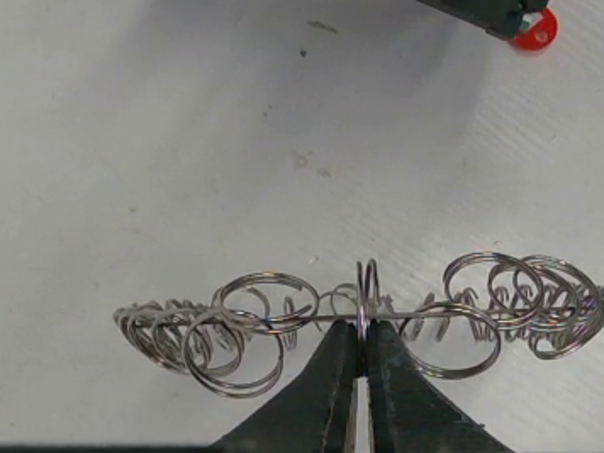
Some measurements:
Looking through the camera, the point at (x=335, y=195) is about 0.314 metres away.
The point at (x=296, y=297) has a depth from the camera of 0.307 metres.
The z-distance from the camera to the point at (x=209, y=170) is 0.322 metres.
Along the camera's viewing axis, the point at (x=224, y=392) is 0.303 metres out.
